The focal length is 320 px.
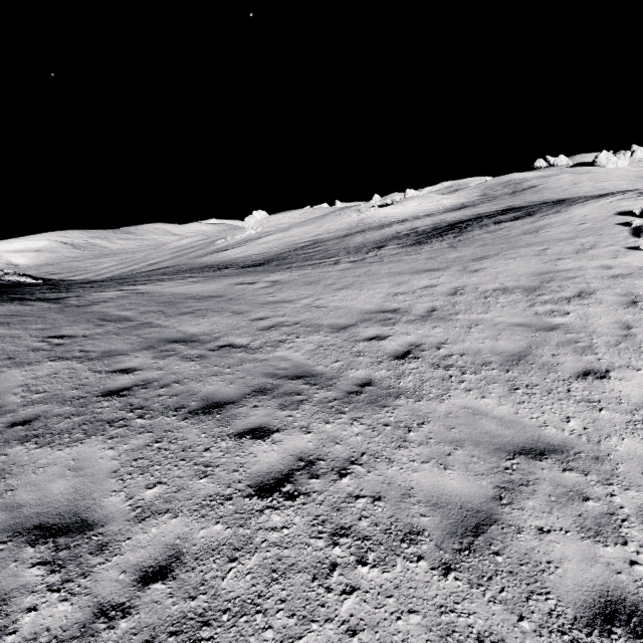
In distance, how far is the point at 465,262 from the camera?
42.1ft

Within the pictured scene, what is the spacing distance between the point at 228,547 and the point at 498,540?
2.71 meters

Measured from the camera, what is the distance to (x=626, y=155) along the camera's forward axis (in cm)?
5406

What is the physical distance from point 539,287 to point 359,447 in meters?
8.14

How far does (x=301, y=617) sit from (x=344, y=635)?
1.19ft

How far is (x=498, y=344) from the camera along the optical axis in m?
7.02

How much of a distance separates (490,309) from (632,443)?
4.77 m

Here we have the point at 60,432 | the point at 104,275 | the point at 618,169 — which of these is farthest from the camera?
the point at 104,275

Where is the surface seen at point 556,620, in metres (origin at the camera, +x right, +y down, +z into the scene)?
(1.88, 2.40, 2.58)

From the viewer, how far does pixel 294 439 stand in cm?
469

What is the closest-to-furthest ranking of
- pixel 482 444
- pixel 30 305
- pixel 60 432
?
pixel 482 444
pixel 60 432
pixel 30 305

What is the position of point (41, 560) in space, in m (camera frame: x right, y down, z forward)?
(-2.74, 2.34, 3.15)

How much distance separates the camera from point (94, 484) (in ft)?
13.1

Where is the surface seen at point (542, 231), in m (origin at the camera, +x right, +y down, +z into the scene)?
(10.32, -4.21, 15.04)

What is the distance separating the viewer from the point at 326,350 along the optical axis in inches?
303

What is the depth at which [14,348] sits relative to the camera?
8.53 meters

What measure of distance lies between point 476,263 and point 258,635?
41.6 ft

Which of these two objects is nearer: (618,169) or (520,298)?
(520,298)

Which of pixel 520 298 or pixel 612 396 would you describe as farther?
pixel 520 298

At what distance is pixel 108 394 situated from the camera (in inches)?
242

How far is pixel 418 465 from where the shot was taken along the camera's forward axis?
4172 mm

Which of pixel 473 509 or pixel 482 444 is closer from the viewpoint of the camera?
pixel 473 509

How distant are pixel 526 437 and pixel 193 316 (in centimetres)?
999
